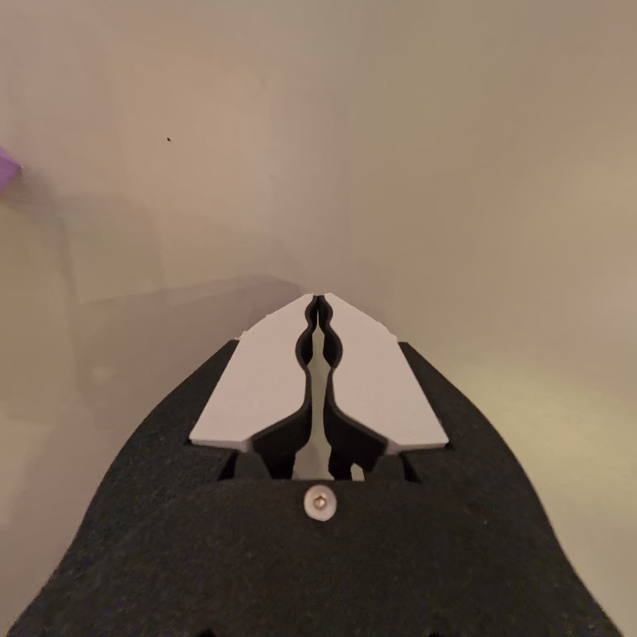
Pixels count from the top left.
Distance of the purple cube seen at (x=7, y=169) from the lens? 5.9 in.
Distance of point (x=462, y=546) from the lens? 1.7 in.
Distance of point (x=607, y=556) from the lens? 6.2 in.
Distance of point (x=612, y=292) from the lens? 6.4 in.
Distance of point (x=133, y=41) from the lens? 6.2 in.
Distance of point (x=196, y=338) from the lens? 6.1 in.
